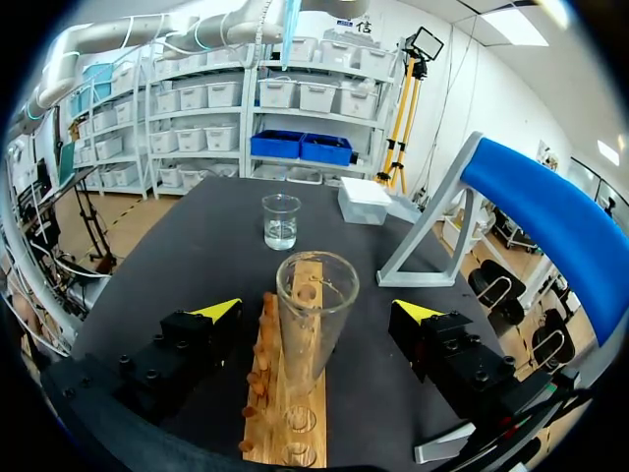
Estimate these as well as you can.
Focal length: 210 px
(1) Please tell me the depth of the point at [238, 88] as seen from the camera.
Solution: 140.5 cm
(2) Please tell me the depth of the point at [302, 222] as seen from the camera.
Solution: 45.7 cm
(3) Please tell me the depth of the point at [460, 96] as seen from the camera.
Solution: 168.9 cm
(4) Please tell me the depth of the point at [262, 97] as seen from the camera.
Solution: 134.4 cm
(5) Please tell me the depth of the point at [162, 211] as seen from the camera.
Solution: 166.8 cm
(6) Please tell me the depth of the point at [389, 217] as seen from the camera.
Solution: 52.9 cm
